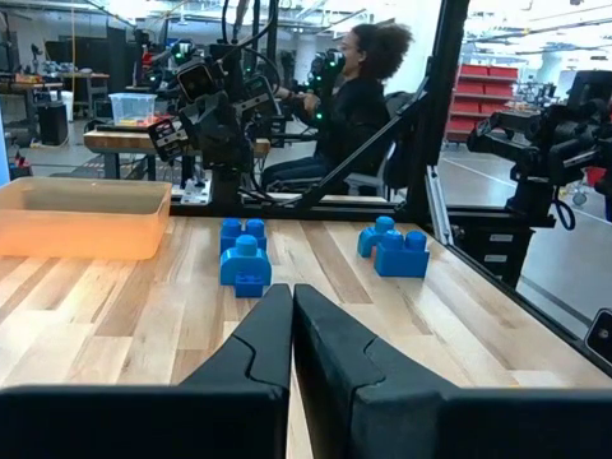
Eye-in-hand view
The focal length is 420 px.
Prompt: What distance lies between the large blue block at <244, 260> and the tips of the gripper?
Response: 38.9 cm, roughly.

